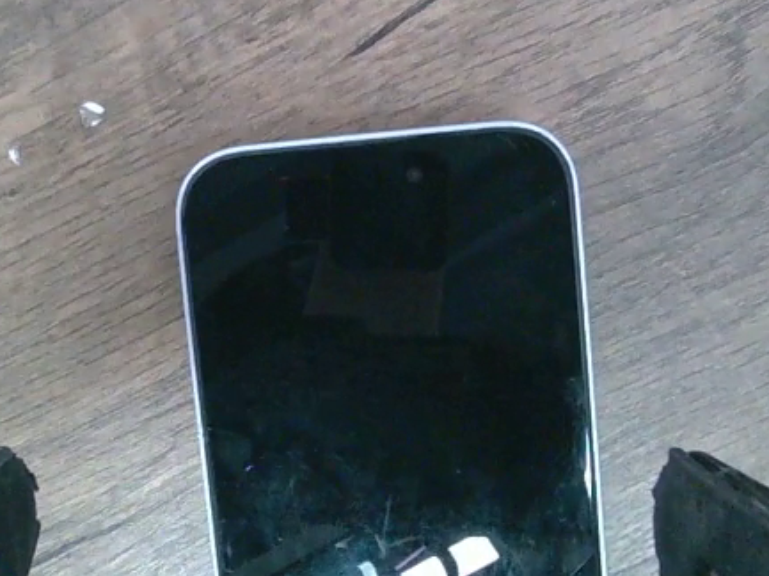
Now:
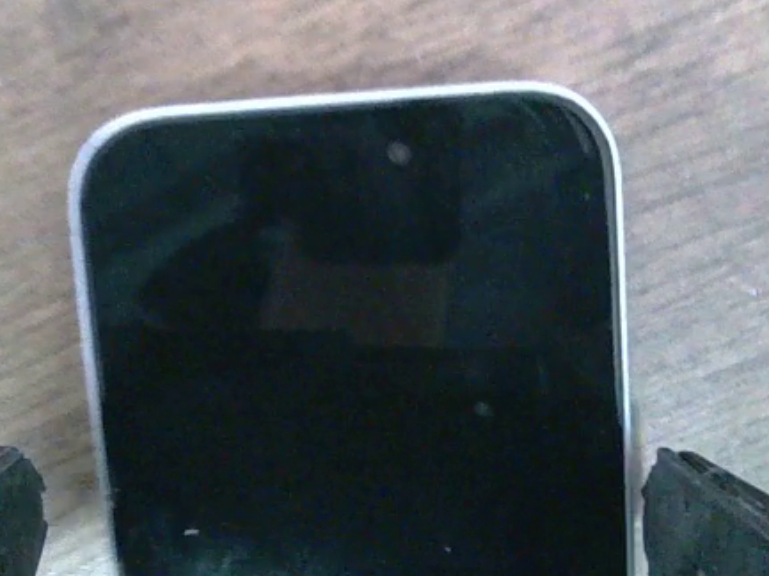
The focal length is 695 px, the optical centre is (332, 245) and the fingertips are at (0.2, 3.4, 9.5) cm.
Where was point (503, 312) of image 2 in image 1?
[488, 301]
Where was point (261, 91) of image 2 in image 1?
[305, 132]
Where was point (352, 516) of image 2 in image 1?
[382, 447]
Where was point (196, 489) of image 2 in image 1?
[266, 429]
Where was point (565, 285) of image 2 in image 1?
[537, 275]
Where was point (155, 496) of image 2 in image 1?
[236, 433]
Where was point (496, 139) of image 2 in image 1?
[483, 165]
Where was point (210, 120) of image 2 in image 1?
[274, 153]
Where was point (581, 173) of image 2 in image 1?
[548, 188]
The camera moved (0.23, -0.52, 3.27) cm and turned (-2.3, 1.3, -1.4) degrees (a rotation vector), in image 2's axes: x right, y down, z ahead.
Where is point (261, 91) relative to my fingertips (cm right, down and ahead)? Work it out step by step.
In image 1: (305, 132)
Lens distortion: small
Corrected for the turn = (305, 132) rotated by (2.3, -1.3, 1.4) degrees = (292, 102)
Disparity in x = 292 - 261 = 31 px
Pixels from centre = 292 - 332 = -40 px
Depth = (focal length * move right - pixels from centre * move ahead) / disparity = (695 * 0.23 - (-40) * 3.27) / 31 = (159.85 - (-130.8)) / 31 = 290.65 / 31 = 9.4 cm
Right of the camera = (x - centre x) * depth / focal length = (261 - 332) * 9.4 / 695 = -1.0 cm
Down from the camera = (y - centre y) * depth / focal length = (91 - 245) * 9.4 / 695 = -2.1 cm
Offset = (right, down, depth) - fingertips = (-1.0, -2.1, 9.4) - (0.2, 3.4, 9.5) = (-1.2, -5.5, -0.1) cm
Between the fingers? no
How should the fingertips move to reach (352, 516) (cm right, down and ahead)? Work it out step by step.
In image 1: (382, 447)
Lens distortion: small
Corrected for the turn = (382, 447) rotated by (2.3, -1.3, 1.4) degrees = (361, 418)
Disparity in y = 418 - 516 = -98 px
Pixels from centre = 418 - 245 = 173 px
Depth = (focal length * move down - pixels from centre * move ahead) / disparity = (695 * (-0.52) - 173 * 3.27) / (-98) = (-361.4 - 565.71) / (-98) = -927.11 / (-98) = 9.5 cm
Right of the camera = (x - centre x) * depth / focal length = (352 - 332) * 9.5 / 695 = 0.3 cm
Down from the camera = (y - centre y) * depth / focal length = (516 - 245) * 9.5 / 695 = 3.7 cm
Offset = (right, down, depth) - fingertips = (0.3, 3.7, 9.5) - (0.2, 3.4, 9.5) = (0.1, 0.3, 0.0) cm
Between the fingers? yes
